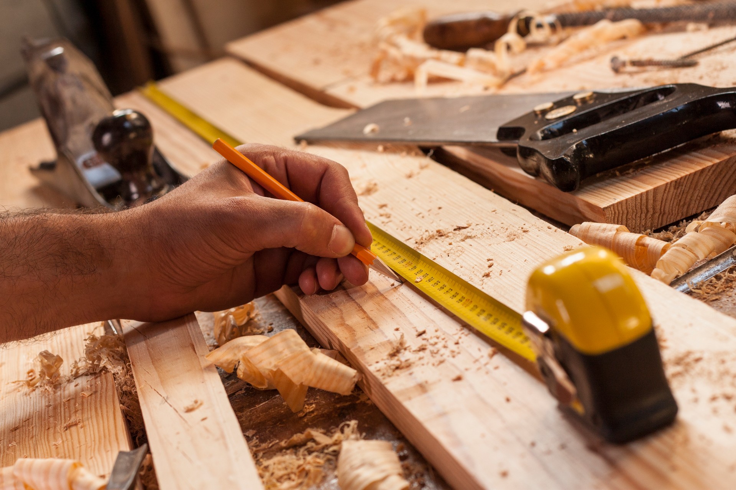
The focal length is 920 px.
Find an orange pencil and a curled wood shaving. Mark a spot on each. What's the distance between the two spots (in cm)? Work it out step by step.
Orange pencil: at (291, 195), depth ≈ 59.7 cm
Curled wood shaving: at (285, 366), depth ≈ 52.6 cm
Difference in the image plane ≈ 10.1 cm
Depth difference = 59.7 - 52.6 = 7.1 cm
Distance = √(difference in the image plane² + depth difference²) = √(10.1² + 7.1²) = 12.3 cm
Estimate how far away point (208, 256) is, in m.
0.567
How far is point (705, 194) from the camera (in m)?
0.603
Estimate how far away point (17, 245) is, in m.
0.570
